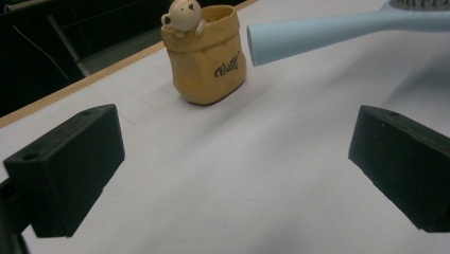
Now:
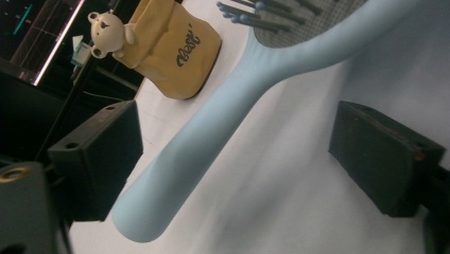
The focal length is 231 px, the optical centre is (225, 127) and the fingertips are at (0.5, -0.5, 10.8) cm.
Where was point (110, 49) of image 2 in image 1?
[177, 26]
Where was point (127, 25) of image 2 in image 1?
[202, 21]
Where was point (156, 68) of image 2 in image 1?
[197, 64]
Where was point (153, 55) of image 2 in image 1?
[203, 54]
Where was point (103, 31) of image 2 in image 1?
[188, 10]
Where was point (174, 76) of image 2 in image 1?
[205, 80]
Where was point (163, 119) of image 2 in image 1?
[155, 107]
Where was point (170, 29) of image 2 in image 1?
[226, 45]
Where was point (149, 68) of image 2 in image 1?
[190, 60]
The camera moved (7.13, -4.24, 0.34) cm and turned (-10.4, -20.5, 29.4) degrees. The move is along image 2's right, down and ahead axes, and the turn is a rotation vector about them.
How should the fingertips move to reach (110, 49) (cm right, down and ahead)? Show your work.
Match in image 1: (177, 26)
Lens distortion: small
Corrected for the turn = (177, 26) rotated by (10.4, 20.5, -29.4) degrees = (200, -2)
Disparity in x = 200 - 110 = 90 px
Pixels from centre = 200 - 225 = -25 px
Depth = (focal length × move right - pixels from centre × move ahead) / disparity = (231 × 7.13 - (-25) × 0.34) / 90 = (1647.03 - (-8.5)) / 90 = 1655.53 / 90 = 18.4 cm
Right of the camera = (x - centre x) × depth / focal length = (110 - 225) × 18.4 / 231 = -9.2 cm
Down from the camera = (y - centre y) × depth / focal length = (49 - 127) × 18.4 / 231 = -6.2 cm
From the fingertips = (right, down, depth) - fingertips = (-9.2, -6.2, 18.4) - (0.5, -0.5, 10.8) = (-9.7, -5.7, 7.6) cm
Between the fingers? no
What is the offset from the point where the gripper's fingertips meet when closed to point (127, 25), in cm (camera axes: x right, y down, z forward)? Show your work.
Match in image 1: (202, 21)
Lens distortion: small
Corrected for the turn = (202, 21) rotated by (10.4, 20.5, -29.4) degrees = (218, -25)
Disparity in x = 218 - 127 = 91 px
Pixels from centre = 218 - 225 = -7 px
Depth = (focal length × move right - pixels from centre × move ahead) / disparity = (231 × 7.13 - (-7) × 0.34) / 91 = (1647.03 - (-2.38)) / 91 = 1649.41 / 91 = 18.1 cm
Right of the camera = (x - centre x) × depth / focal length = (127 - 225) × 18.1 / 231 = -7.7 cm
Down from the camera = (y - centre y) × depth / focal length = (25 - 127) × 18.1 / 231 = -8.0 cm
From the fingertips = (right, down, depth) - fingertips = (-7.7, -8.0, 18.1) - (0.5, -0.5, 10.8) = (-8.2, -7.5, 7.3) cm
Between the fingers? no
